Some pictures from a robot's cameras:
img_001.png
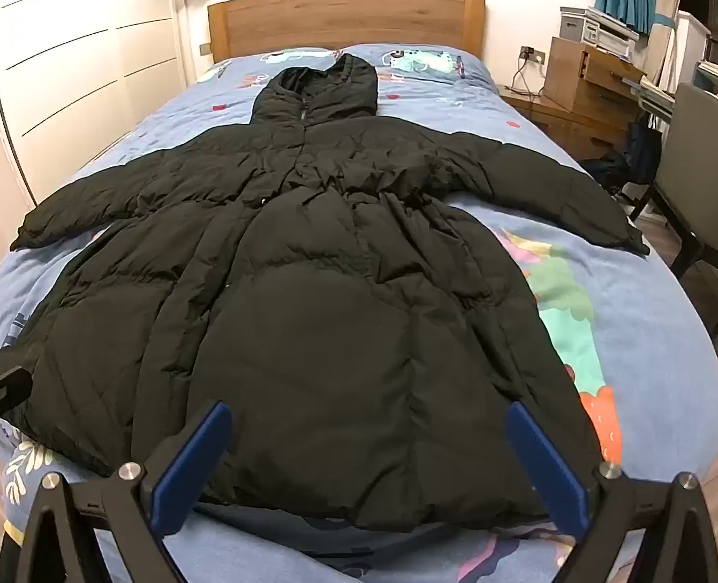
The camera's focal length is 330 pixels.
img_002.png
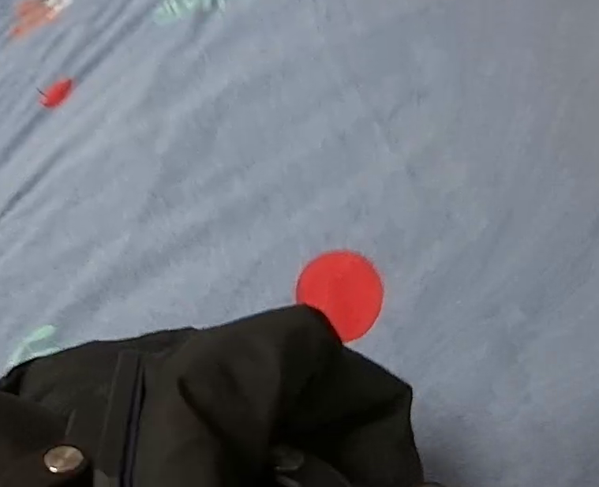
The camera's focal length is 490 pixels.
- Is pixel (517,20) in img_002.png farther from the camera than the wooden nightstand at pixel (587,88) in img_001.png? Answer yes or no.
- no
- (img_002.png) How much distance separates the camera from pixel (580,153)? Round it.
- approx. 9 in
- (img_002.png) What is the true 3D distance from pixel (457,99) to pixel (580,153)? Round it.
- approx. 3 in
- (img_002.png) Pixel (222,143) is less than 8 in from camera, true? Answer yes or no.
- no
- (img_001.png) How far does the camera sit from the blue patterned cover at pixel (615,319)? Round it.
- approx. 11 in
